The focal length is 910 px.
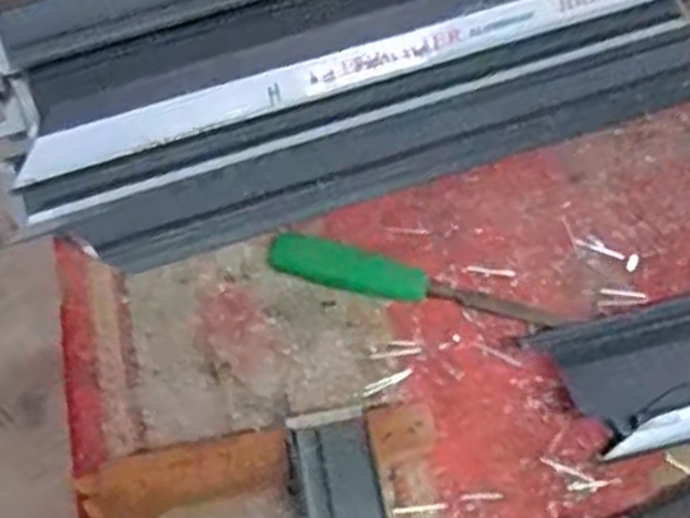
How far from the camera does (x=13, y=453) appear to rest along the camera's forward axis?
4.500 ft

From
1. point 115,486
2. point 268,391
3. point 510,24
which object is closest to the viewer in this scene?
point 115,486

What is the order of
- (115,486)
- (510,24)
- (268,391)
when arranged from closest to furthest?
(115,486)
(268,391)
(510,24)

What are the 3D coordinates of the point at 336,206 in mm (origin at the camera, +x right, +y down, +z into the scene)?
(-7, -39, 663)

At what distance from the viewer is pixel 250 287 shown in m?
0.64

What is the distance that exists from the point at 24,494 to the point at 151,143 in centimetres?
89.7

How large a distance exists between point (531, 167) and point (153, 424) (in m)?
0.33

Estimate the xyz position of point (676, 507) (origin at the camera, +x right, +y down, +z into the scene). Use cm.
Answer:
(20.3, 15.2, 57.5)

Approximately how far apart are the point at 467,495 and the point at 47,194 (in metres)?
0.35

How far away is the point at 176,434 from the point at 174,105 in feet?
0.75

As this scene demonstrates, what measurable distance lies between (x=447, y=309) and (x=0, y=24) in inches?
15.51

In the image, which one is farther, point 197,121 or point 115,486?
point 197,121

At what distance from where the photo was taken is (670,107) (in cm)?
70.9

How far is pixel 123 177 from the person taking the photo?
2.102ft

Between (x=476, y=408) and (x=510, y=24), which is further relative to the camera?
(x=510, y=24)

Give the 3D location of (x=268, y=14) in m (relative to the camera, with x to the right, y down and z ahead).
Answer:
(-0.057, -0.183, 0.673)

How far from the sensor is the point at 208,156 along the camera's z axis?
0.65 m

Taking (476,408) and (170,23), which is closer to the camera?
(476,408)

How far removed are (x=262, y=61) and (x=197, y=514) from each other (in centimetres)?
31.4

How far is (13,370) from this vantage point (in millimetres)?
1399

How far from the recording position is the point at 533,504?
1.916 feet

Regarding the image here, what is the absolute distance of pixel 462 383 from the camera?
2.034 ft

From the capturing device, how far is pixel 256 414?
59.8 centimetres
